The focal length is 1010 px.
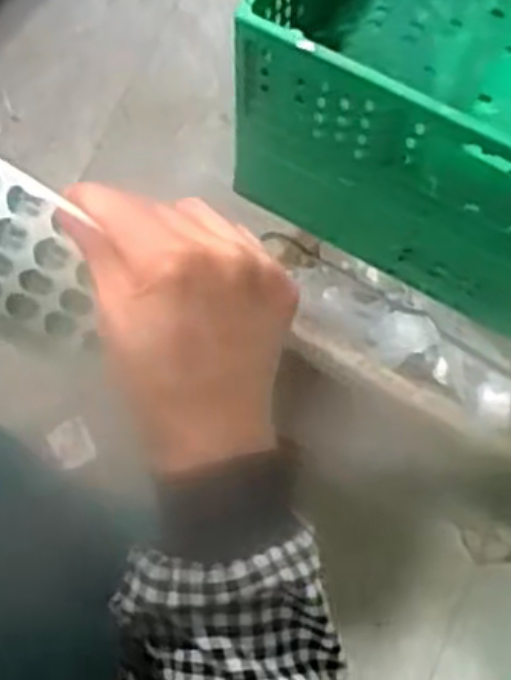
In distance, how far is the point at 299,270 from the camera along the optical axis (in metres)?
1.355

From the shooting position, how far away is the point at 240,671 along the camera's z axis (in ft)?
1.214

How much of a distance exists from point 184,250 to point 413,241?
0.856m

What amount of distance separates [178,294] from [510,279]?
2.841ft

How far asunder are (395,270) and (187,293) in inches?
37.31

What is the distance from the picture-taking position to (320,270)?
136.0 cm

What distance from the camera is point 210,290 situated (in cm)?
37.1

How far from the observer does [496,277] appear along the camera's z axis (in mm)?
1191

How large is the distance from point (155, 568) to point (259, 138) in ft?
2.836

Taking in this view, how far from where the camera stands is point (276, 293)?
400 mm

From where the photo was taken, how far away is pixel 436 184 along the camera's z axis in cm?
104.9

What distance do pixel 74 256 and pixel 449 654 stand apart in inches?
48.80

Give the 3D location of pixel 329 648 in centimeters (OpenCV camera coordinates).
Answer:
(2.9, 12.1, 40.1)

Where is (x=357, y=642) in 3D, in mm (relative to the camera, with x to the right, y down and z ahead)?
(153, 458, 1548)

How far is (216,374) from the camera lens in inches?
14.91

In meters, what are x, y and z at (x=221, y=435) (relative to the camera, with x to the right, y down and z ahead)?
(-0.013, 0.036, 0.382)

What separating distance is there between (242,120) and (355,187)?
151 millimetres

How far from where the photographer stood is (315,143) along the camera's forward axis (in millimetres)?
1098
